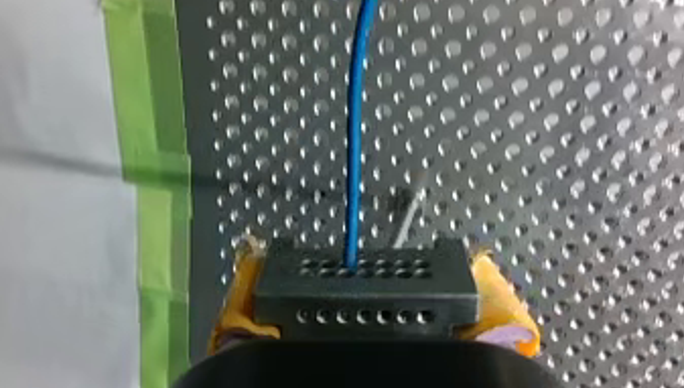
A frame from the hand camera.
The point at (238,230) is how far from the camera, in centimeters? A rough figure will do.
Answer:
Around 43 centimeters.
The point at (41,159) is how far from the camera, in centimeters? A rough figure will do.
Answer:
Around 45 centimeters.
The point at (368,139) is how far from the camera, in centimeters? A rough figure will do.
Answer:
Around 38 centimeters.
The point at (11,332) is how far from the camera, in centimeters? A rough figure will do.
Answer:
Around 52 centimeters.
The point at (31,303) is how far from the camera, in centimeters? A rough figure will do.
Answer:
Around 50 centimeters.
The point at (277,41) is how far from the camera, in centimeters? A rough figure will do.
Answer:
Around 38 centimeters.
